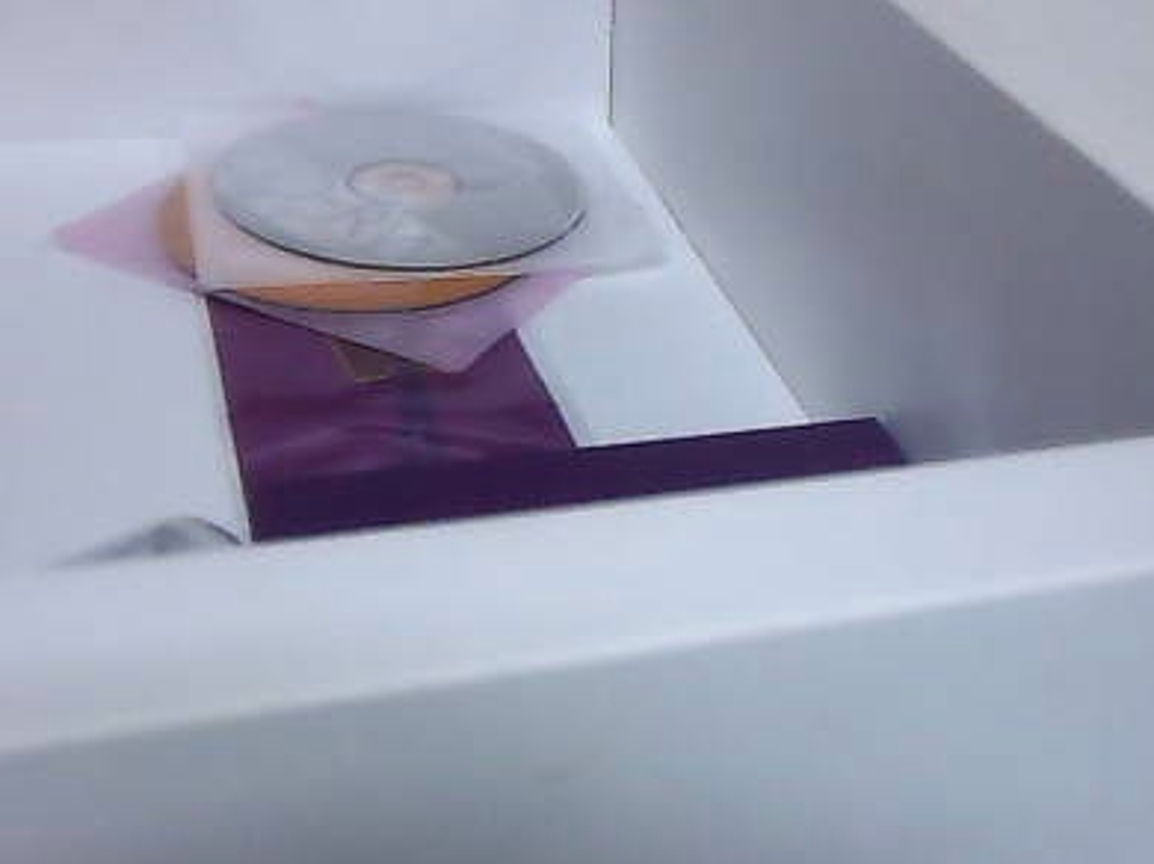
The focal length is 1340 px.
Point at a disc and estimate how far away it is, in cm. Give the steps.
Location: (403, 190)
Edges: (211, 173), (582, 207)
Apparent size = sqrt((582 - 211)**2 + (207 - 173)**2) = 373 px
Actual size ~ 12.1 cm
Distance = focal length * actual size / apparent size = 1340 * 12.1 / 373 = 43.5 cm
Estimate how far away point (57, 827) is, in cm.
9.6
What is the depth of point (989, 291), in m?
0.273
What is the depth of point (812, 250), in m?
0.356
